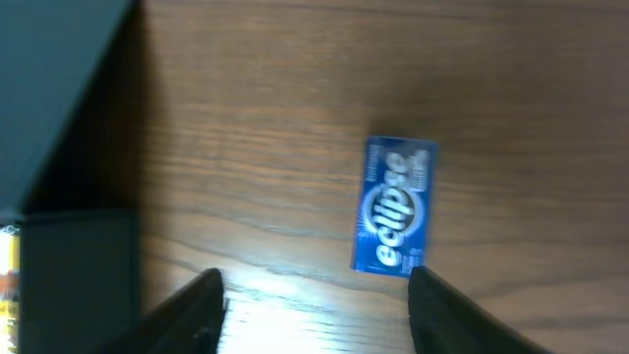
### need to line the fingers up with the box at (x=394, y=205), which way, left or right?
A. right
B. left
A

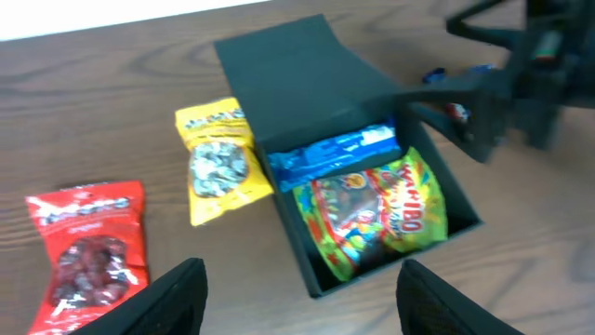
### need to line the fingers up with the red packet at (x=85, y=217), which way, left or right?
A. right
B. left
B

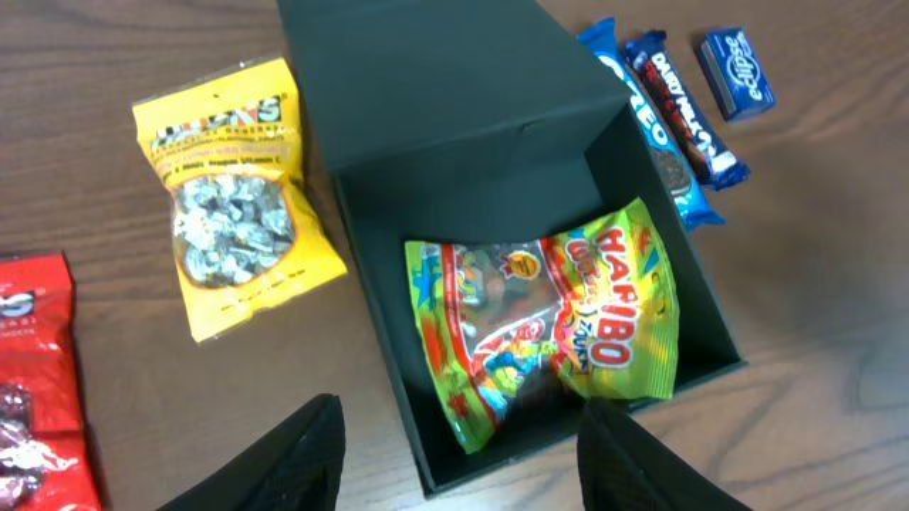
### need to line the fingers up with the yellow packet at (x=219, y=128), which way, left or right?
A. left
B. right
A

